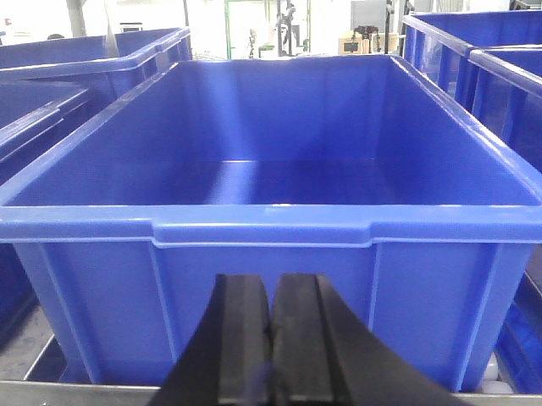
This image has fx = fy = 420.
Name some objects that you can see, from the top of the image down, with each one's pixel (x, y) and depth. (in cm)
- blue plastic bin: [68, 43], 89.3 cm
- blue plastic bin: [439, 46], 85.2 cm
- blue plastic bin: [508, 98], 55.5 cm
- blue plastic bin: [34, 117], 43.3 cm
- blue plastic bin: [361, 172], 66.7 cm

